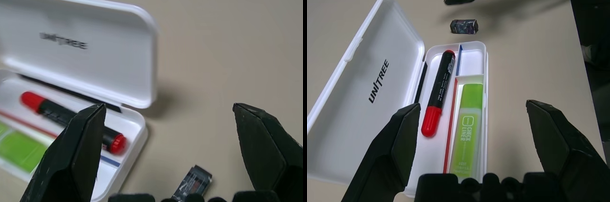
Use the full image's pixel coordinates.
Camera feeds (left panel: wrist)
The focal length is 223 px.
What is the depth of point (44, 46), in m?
0.214
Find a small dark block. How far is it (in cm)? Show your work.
Location: (192, 184)
Edge pixels: (183, 180), (203, 194)
Size in pixels = sqrt((203 - 183)^2 + (194 - 180)^2) = 24 px
Actual size: about 1.6 cm
Depth = focal length * actual size / size in pixels = 223 * 1.6 / 24 = 14.9 cm
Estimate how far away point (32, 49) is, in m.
0.223
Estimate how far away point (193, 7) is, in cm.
34.1
